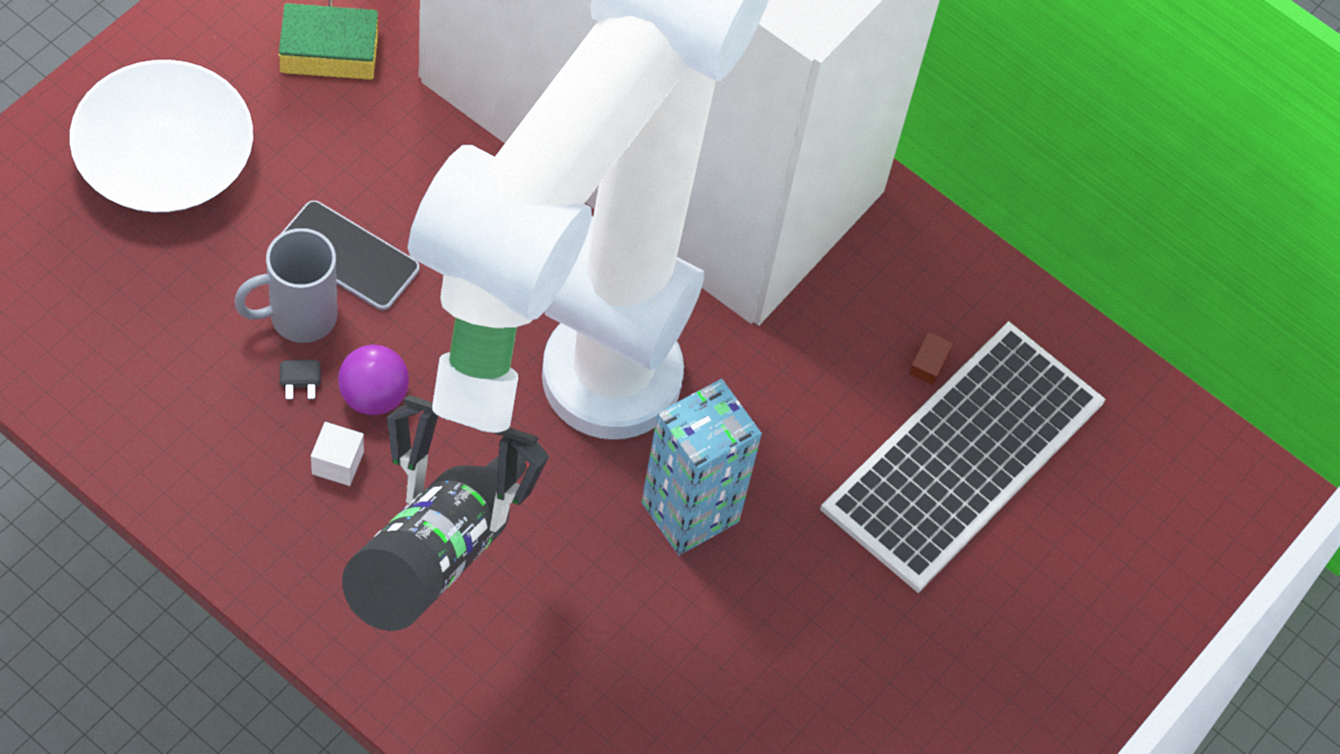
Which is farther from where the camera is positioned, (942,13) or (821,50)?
(942,13)

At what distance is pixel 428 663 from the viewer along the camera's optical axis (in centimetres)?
268.3

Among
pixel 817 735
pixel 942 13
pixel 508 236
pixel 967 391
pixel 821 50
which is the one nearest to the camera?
pixel 508 236

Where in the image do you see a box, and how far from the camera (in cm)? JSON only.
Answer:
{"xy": [700, 466], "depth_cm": 259.3}

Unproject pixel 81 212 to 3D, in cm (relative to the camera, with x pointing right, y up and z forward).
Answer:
(-61.0, 17.0, 288.9)

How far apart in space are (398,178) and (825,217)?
0.458 meters

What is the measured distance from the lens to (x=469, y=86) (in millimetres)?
2939

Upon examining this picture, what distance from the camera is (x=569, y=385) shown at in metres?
2.803

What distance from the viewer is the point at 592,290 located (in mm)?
2648

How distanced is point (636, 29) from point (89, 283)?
0.819 meters

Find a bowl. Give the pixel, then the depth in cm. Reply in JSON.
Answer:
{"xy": [161, 136], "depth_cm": 293.7}

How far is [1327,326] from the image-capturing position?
3296 mm

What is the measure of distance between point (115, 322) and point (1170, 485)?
3.567 ft

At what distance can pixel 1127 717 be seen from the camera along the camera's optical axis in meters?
2.721

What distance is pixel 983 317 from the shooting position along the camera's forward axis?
2.925 meters

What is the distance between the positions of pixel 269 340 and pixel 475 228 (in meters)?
0.583

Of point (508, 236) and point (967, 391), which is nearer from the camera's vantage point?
point (508, 236)

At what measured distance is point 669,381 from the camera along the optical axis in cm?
281.5

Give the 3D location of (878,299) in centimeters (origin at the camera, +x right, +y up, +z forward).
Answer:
(21.8, 8.1, 292.3)
